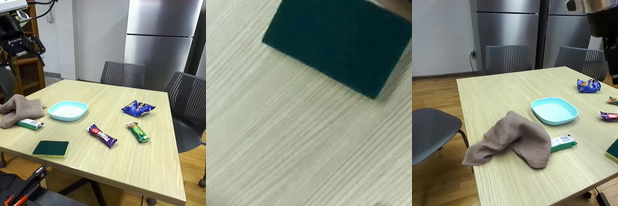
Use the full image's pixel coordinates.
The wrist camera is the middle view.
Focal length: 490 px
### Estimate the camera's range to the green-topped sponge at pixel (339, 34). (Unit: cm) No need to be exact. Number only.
42

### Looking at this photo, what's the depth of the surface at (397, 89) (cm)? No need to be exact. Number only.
43

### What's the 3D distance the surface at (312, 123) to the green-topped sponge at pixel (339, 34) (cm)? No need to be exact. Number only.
8

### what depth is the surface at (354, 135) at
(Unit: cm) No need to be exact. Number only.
43

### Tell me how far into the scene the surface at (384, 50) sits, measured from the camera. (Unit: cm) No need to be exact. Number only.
41

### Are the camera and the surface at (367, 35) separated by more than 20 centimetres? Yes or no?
yes

